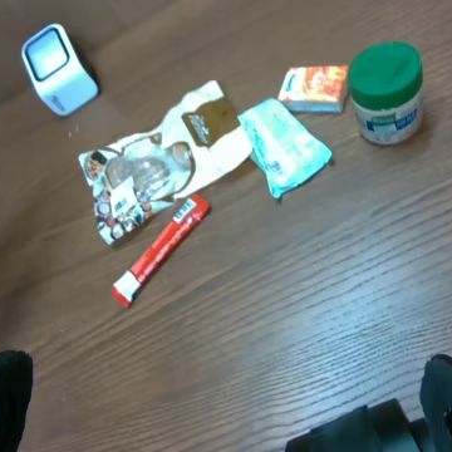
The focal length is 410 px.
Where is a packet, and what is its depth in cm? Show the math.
Pixel: (147, 170)
Edges: (94, 200), (236, 115)
Span in pixels = √((236 − 94)² + (200 − 115)²) = 165 px
True span ≈ 22.1 cm
Depth = focal length × true span / span in pixels = 410 × 22.1 / 165 = 54.9 cm
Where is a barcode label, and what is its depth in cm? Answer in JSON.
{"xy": [188, 205], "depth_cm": 50.1}
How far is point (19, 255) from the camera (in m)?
0.607
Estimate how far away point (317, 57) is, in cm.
53.3
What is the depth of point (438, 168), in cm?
40.3
